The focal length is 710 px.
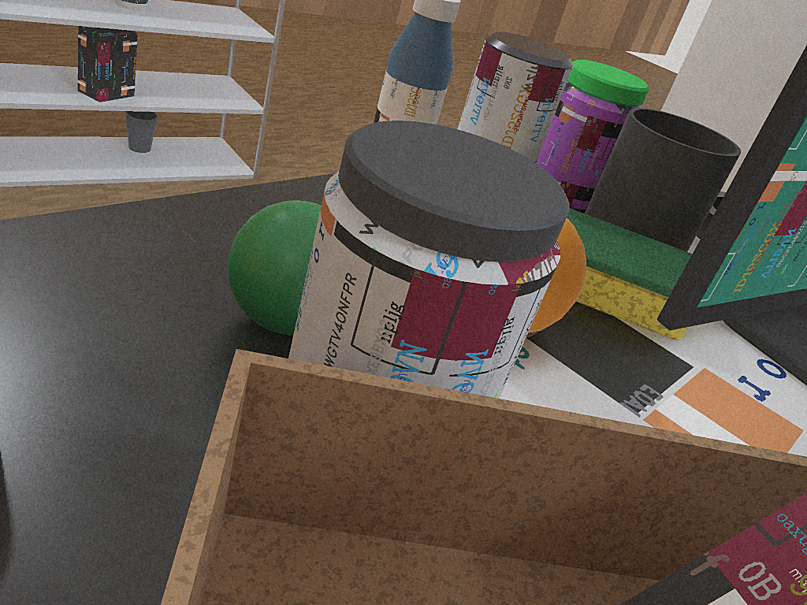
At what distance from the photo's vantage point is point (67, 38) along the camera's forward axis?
2.384m

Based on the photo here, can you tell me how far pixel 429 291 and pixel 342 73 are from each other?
2.785 metres

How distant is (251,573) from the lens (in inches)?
9.61

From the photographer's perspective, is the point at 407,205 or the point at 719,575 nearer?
the point at 719,575

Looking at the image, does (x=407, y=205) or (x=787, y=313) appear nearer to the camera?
(x=407, y=205)

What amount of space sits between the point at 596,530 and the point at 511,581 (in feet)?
0.123

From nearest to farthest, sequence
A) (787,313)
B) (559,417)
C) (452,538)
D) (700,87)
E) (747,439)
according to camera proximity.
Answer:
(559,417) → (452,538) → (747,439) → (787,313) → (700,87)

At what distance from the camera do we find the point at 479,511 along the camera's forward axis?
263mm

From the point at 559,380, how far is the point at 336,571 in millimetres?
182

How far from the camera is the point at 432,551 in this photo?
27.1 centimetres

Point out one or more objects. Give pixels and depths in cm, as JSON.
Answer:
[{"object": "mug", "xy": [663, 176], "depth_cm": 49.0}]

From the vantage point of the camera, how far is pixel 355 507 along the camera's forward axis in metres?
0.260

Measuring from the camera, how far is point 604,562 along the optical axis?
0.281 metres

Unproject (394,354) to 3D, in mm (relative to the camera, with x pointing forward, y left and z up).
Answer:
(241, 3, -17)

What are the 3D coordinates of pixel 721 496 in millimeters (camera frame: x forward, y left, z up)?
(261, -116, -71)

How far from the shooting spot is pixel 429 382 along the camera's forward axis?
0.809 feet

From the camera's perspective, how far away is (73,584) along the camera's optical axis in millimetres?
228

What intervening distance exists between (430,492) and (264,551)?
6.2 cm
